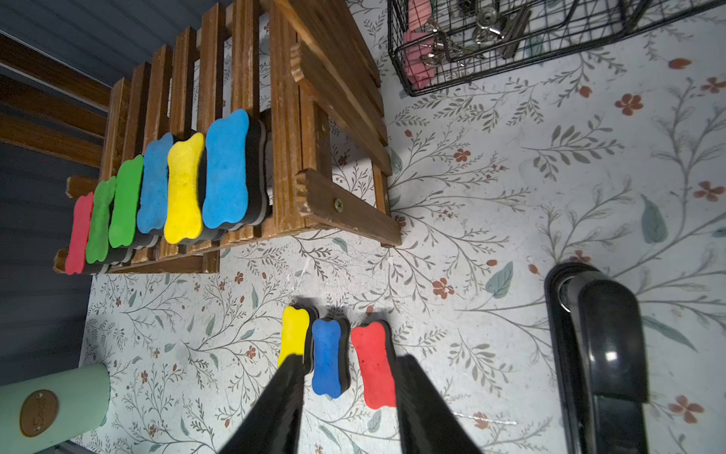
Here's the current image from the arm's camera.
Check whether the red eraser located at (369, 338) sits less than 10 cm away from the jaw tips. Return a boolean.
Answer: False
What left/right and up/down correction puts the blue eraser located at (155, 183) dead ahead of the jaws, in centimeters?
Answer: Left 15.3 cm; up 2.5 cm.
what in-plane offset gets the end effector aligned with the yellow eraser located at (182, 226) in the wrist cam view
(in centimeters)
Answer: Left 11.5 cm; up 0.9 cm.
Find the distance between the blue eraser located at (155, 183) and the camera. (in centimeters)
Answer: About 19.7 cm.
